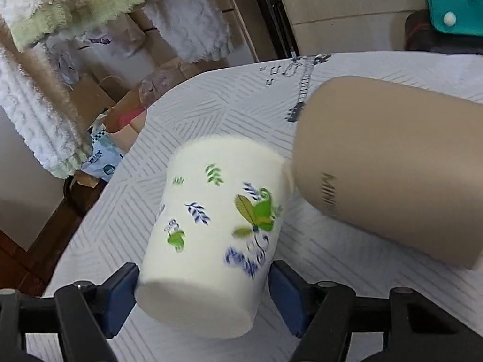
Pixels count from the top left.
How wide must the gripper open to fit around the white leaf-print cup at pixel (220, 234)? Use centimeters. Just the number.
4.7
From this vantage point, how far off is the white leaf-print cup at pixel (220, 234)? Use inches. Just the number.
4.7
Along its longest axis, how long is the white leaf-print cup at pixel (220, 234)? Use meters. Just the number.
0.081
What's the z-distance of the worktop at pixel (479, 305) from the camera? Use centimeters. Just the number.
12.2
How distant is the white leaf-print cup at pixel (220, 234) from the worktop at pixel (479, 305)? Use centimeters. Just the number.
13.4
